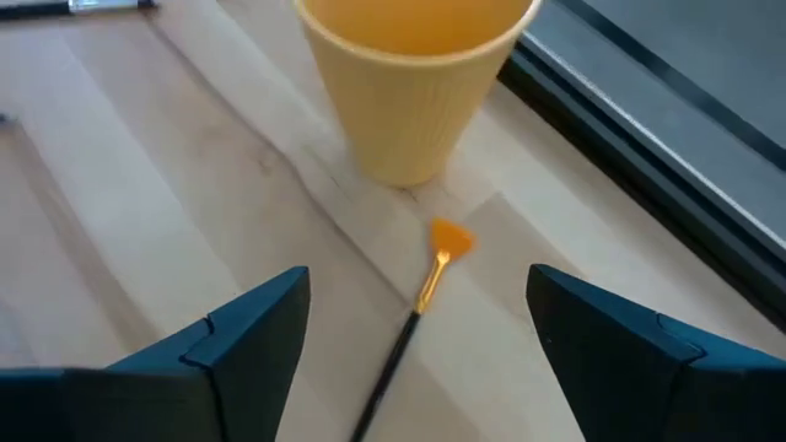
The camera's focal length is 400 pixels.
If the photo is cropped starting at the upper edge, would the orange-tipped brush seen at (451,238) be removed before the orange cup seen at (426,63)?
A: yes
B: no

B

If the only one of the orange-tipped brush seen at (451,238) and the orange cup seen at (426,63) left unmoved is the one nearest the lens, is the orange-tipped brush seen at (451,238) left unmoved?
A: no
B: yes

A

